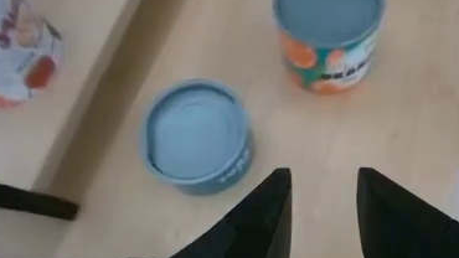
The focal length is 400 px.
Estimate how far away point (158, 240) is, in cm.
24.0
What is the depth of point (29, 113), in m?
0.230
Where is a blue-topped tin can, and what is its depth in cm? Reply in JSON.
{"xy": [195, 133], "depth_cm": 23.5}
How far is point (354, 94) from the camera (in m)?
0.270
